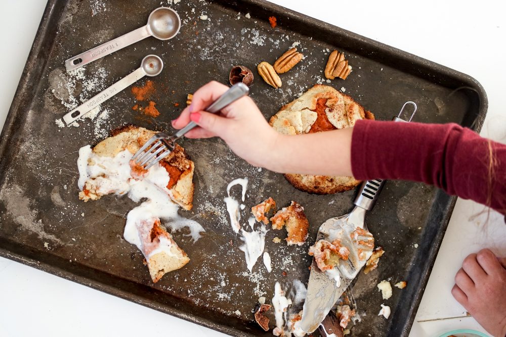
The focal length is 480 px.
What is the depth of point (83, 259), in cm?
47.3
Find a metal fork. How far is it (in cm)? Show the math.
Position in the image: (169, 141)
Edges: (135, 162), (247, 86)
Size in pixels = sqrt((247 - 135)^2 + (162 - 86)^2) = 135 px
Physical size: about 12.6 cm
Depth = focal length * physical size / size in pixels = 480 * 12.6 / 135 = 44.8 cm
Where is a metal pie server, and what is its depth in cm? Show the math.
Position in the image: (349, 267)
Edges: (306, 332), (408, 101)
Size in pixels = sqrt((408 - 306)^2 + (332 - 101)^2) = 253 px
Physical size: about 25.0 cm
Depth = focal length * physical size / size in pixels = 480 * 25.0 / 253 = 47.4 cm
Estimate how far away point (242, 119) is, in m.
0.398
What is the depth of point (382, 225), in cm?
48.2
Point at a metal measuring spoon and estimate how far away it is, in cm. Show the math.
Position in the image: (155, 28)
Edges: (66, 66), (178, 17)
Size in pixels = sqrt((178 - 66)^2 + (66 - 17)^2) = 122 px
Physical size: about 12.0 cm
Depth = focal length * physical size / size in pixels = 480 * 12.0 / 122 = 47.2 cm
